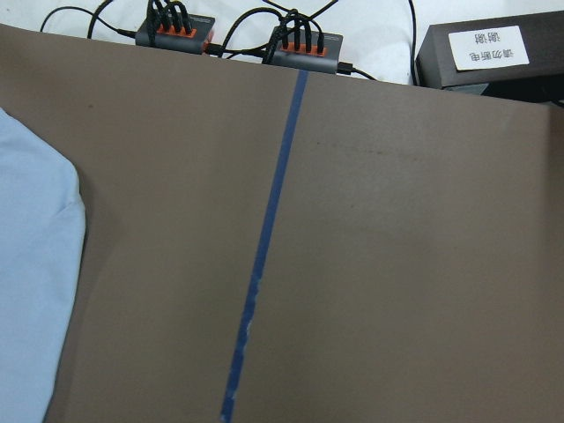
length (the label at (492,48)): 7.9 cm.
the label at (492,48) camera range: 45.9 cm.
